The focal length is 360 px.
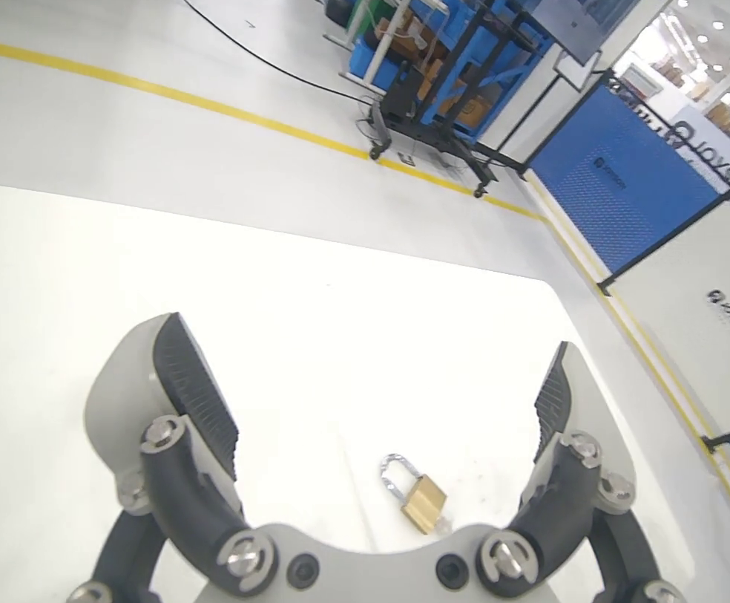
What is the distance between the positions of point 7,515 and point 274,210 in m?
1.49

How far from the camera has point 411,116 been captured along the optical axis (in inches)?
102.05

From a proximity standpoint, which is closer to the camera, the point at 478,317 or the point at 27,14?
the point at 478,317

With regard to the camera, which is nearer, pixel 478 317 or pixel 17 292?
pixel 17 292

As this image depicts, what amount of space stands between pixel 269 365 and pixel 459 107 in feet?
8.92

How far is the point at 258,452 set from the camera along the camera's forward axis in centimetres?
29.3

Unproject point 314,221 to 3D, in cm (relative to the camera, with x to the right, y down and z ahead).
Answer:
(-23.3, -36.6, 167.7)

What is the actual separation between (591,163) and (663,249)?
38.80 inches

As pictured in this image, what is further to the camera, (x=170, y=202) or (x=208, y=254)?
(x=170, y=202)

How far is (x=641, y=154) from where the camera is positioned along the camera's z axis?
2.72 meters

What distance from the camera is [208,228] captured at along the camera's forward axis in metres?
0.39

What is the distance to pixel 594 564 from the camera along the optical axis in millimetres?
400

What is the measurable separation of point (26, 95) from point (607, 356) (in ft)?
10.89

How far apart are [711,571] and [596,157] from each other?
10.149 ft

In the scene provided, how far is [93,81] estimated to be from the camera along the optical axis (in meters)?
1.49

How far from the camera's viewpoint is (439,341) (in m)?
0.48

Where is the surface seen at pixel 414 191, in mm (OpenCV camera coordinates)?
(316, -696, 2296)

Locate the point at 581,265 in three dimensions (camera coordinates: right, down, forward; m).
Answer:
(1.935, -0.327, 3.070)

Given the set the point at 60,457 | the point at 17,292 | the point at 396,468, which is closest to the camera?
the point at 60,457

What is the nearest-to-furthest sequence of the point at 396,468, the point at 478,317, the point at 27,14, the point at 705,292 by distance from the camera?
the point at 396,468 → the point at 478,317 → the point at 27,14 → the point at 705,292

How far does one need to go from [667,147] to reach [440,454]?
3.42 meters

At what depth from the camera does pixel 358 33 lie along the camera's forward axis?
129.65 inches

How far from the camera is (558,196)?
3.30m
